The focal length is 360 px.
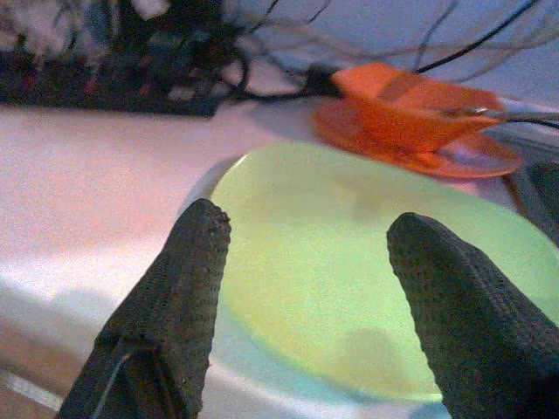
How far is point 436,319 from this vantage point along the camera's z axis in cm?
7.8

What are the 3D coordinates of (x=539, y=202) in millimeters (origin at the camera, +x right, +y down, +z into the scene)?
(275, -17, 374)

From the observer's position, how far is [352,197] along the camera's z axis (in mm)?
293

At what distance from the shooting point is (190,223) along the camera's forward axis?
0.086m

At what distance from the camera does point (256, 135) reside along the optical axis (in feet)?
1.222

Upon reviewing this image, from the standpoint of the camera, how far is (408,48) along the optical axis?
0.510 m

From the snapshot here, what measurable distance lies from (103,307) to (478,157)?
41.0 cm

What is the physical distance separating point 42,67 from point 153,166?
0.588 ft

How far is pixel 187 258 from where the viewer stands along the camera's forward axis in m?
0.072

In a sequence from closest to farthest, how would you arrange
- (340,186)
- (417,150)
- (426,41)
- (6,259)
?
1. (6,259)
2. (340,186)
3. (417,150)
4. (426,41)

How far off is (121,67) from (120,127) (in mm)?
75

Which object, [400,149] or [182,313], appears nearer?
[182,313]

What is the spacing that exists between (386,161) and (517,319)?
0.318 meters

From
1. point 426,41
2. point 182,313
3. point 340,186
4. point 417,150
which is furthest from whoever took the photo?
point 426,41

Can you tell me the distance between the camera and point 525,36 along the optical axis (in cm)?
46.2

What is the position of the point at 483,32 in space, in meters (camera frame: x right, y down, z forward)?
(0.271, -0.250, 0.468)

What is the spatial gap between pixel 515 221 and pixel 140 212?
27.7cm

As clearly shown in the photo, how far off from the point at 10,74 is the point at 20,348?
261 millimetres

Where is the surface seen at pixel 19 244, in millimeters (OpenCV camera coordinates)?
(-154, 16, 204)

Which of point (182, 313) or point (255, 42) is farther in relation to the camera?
point (255, 42)

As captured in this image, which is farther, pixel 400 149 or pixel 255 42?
pixel 255 42

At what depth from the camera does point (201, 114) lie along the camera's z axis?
0.385 meters

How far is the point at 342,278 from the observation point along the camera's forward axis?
0.708 ft
